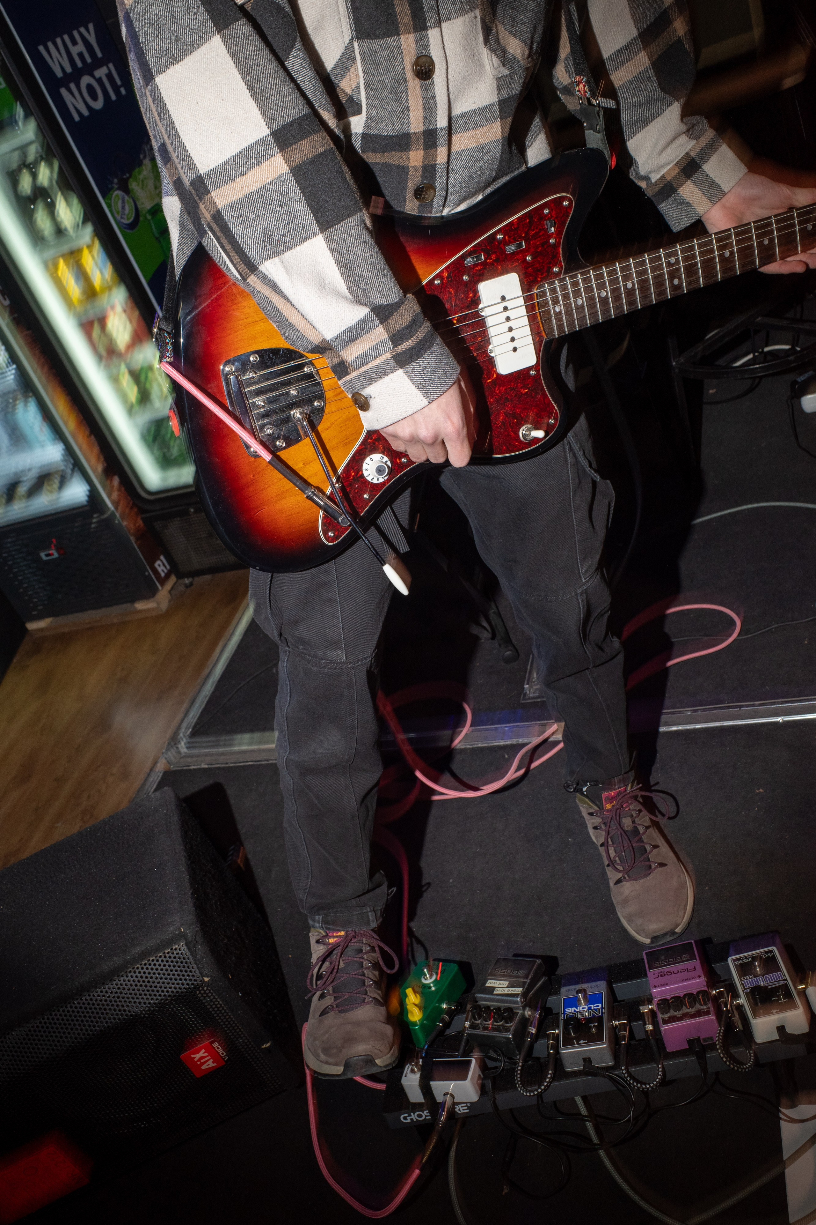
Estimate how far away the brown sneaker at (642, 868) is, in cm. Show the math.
Opposite edges: (613, 778), (670, 938)
Real size parallel to the image plane ≈ 26.0 cm
Size in the image = √((670 − 613)² + (938 − 778)²) = 170 px
Focal length ≈ 950 px
Depth = focal length × real size / size in the image = 950 × 26.0 / 170 = 145.3 cm
